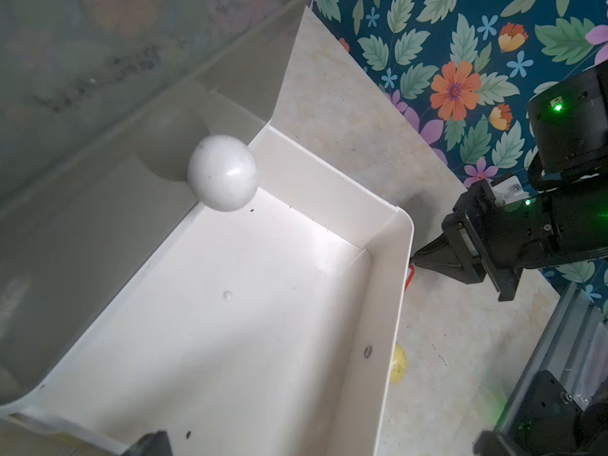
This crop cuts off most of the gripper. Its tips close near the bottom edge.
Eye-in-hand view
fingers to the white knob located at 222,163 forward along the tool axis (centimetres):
6.7
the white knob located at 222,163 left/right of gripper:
left
